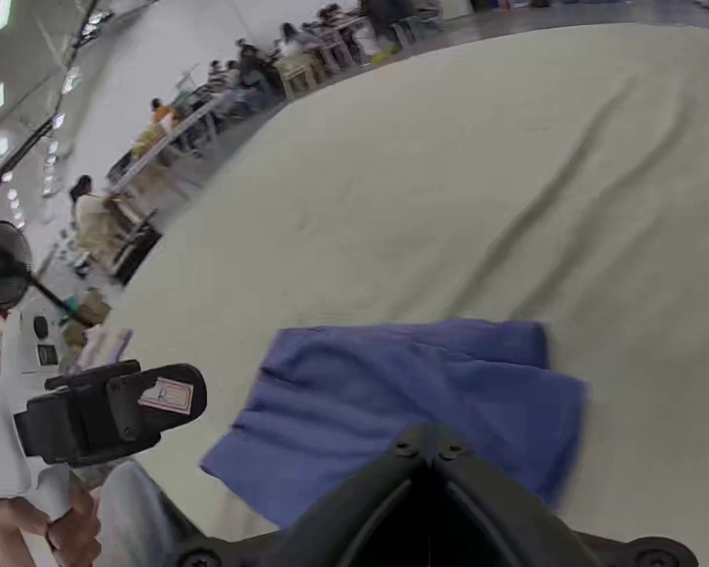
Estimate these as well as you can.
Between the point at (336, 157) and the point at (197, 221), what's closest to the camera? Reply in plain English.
The point at (336, 157) is closest.
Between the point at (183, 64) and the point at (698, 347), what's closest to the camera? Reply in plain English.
The point at (698, 347) is closest.
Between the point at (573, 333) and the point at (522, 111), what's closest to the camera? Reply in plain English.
The point at (573, 333) is closest.
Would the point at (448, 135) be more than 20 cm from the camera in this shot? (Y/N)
Y
